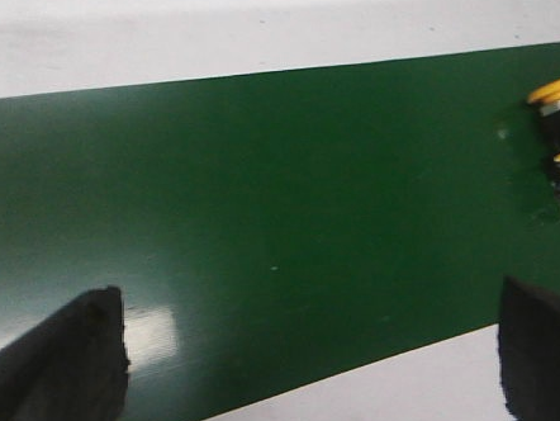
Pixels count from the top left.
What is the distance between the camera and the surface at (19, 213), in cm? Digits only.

26.2

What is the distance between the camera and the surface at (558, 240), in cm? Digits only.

33.8

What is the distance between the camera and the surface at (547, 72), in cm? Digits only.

34.2

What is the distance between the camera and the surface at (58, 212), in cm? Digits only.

26.7

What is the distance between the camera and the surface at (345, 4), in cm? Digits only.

42.0

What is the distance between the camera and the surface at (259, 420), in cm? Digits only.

33.1

